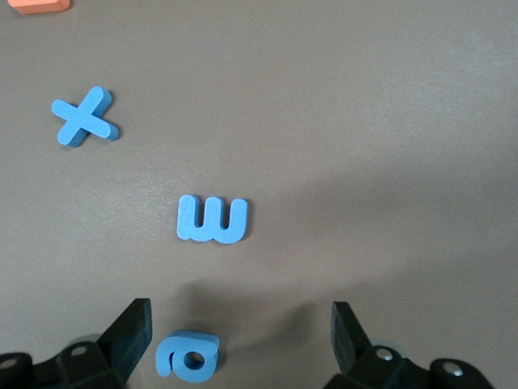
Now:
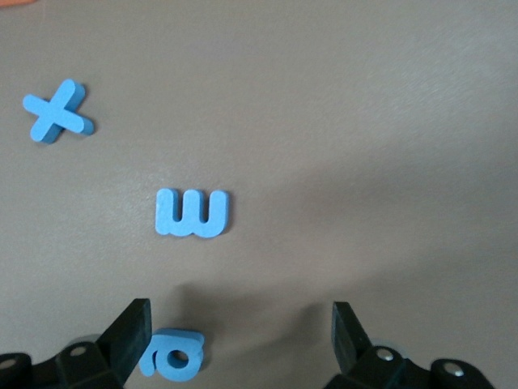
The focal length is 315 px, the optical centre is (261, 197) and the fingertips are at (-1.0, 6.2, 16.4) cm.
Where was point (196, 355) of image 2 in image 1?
[212, 357]
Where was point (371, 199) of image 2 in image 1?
[379, 208]
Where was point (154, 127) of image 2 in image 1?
[178, 135]
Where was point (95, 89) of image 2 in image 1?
[122, 96]
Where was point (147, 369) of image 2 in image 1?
[163, 370]
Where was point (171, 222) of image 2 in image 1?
[192, 227]
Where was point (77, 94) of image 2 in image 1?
[104, 100]
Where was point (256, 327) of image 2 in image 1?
[265, 328]
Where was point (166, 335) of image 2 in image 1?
[183, 336]
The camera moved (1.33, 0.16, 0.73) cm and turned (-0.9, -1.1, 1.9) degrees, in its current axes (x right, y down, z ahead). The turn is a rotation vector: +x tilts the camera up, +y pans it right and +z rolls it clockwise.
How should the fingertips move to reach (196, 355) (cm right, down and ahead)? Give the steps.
Match in image 1: (212, 357)
Lens distortion: small
With the camera's turn undone = (212, 357) rotated by (0.9, 1.1, -1.9) degrees = (224, 352)
Shift in x = 224 - 196 = 28 px
Pixels from centre = 224 - 261 = -37 px
Depth = (focal length × move right - pixels from centre × move ahead) / shift = (315 × 1.33 - (-37) × 0.73) / 28 = (418.95 - (-27.01)) / 28 = 445.96 / 28 = 15.9 cm
Right of the camera = (x - centre x) × depth / focal length = (196 - 261) × 15.9 / 315 = -3.3 cm
Down from the camera = (y - centre y) × depth / focal length = (355 - 197) × 15.9 / 315 = 8.0 cm
From the fingertips = (right, down, depth) - fingertips = (-3.3, 8.0, 15.9) - (-1.0, 6.2, 16.4) = (-2.3, 1.8, -0.5) cm
If I closed now, would that point be between the fingertips? maybe
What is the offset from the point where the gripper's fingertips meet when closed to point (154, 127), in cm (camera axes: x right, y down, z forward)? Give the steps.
Match in image 1: (178, 135)
Lens distortion: small
With the camera's turn undone = (178, 135) rotated by (0.9, 1.1, -1.9) degrees = (182, 133)
Shift in x = 182 - 154 = 28 px
Pixels from centre = 182 - 261 = -79 px
Depth = (focal length × move right - pixels from centre × move ahead) / shift = (315 × 1.33 - (-79) × 0.73) / 28 = (418.95 - (-57.67)) / 28 = 476.62 / 28 = 17.0 cm
Right of the camera = (x - centre x) × depth / focal length = (154 - 261) × 17.0 / 315 = -5.8 cm
Down from the camera = (y - centre y) × depth / focal length = (127 - 197) × 17.0 / 315 = -3.8 cm
From the fingertips = (right, down, depth) - fingertips = (-5.8, -3.8, 17.0) - (-1.0, 6.2, 16.4) = (-4.8, -10.0, 0.6) cm
If I closed now, would that point be between the fingertips? no
